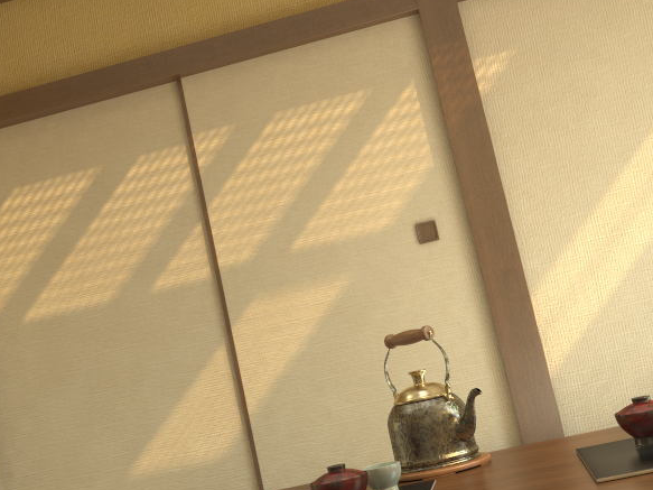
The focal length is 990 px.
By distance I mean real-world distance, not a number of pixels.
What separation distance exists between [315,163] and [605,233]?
144 cm

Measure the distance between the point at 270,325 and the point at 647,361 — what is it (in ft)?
5.90

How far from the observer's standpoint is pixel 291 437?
4.88 metres

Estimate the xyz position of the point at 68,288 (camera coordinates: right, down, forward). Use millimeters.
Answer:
(-1344, 228, 5167)

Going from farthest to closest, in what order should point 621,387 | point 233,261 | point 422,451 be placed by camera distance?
point 233,261
point 621,387
point 422,451

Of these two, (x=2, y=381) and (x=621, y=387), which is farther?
(x=2, y=381)

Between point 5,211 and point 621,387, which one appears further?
point 5,211

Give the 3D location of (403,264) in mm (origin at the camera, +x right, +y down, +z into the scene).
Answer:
(377, 93, 4860)

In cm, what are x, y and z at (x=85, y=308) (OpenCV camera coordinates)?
(-125, 33, 514)

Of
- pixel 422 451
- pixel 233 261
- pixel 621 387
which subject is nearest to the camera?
pixel 422 451

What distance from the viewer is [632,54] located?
15.6 ft

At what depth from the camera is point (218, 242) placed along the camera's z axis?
5.03 m

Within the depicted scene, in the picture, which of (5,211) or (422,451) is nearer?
(422,451)

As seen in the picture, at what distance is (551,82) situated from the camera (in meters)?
4.81

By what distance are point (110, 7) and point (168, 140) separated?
31.3 inches

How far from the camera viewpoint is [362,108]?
4962mm

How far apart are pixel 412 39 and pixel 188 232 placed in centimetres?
149

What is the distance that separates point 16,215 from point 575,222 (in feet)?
9.44

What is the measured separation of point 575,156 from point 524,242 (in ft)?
1.57

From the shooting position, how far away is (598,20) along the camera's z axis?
15.7ft

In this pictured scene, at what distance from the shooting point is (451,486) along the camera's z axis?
1.80 metres

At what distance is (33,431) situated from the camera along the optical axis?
5.13 meters

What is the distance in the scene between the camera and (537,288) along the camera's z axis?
186 inches
